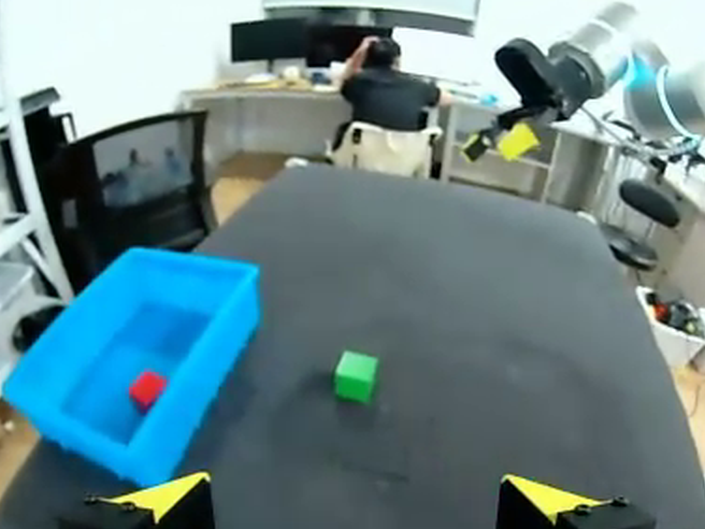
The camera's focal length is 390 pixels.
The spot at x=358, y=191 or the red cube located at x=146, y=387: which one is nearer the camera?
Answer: the red cube located at x=146, y=387
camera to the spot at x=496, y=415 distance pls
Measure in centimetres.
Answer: 33.0 cm
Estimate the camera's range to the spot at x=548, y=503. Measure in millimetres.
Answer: 62 mm
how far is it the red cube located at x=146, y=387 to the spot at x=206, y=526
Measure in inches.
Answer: 9.7 in
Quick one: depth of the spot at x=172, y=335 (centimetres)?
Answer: 38.9 cm
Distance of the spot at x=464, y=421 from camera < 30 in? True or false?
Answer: true
